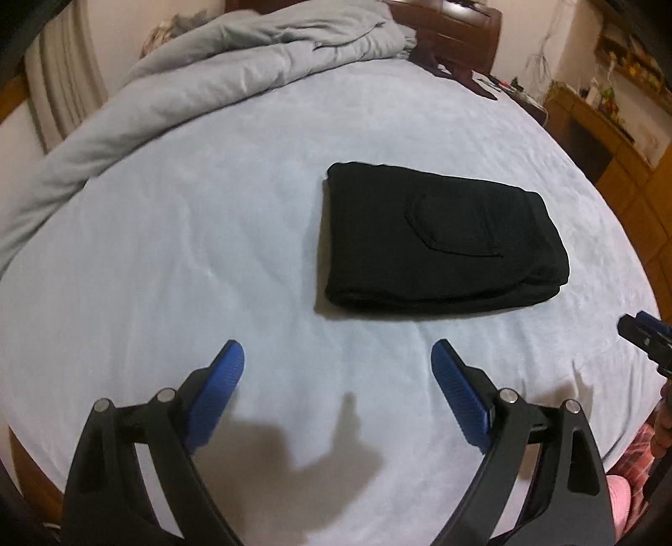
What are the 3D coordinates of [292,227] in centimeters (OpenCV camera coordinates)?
(-5.5, -6.2, 31.0)

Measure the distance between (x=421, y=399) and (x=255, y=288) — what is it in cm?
19.7

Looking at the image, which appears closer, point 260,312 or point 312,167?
point 260,312

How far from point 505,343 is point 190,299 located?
34.9cm

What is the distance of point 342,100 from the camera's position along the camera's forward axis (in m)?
0.550

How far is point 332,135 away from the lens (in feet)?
1.459

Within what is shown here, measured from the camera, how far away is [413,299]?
0.226 meters

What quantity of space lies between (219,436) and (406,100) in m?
0.823

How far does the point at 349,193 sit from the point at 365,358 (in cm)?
18.1

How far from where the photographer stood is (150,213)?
290mm

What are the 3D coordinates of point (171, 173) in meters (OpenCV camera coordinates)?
(-0.276, -0.173, 0.341)

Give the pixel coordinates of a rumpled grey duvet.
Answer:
[201, 71]

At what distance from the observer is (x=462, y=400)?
0.085m

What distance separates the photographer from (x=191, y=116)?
43.9 centimetres

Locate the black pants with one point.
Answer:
[437,243]

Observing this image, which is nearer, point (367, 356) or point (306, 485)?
point (306, 485)

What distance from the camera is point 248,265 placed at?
10.60 inches

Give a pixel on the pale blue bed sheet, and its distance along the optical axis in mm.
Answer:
(209, 251), 271 mm

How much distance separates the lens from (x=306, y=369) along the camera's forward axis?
0.219 m

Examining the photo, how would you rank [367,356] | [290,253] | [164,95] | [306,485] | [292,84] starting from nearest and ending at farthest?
1. [306,485]
2. [367,356]
3. [290,253]
4. [164,95]
5. [292,84]
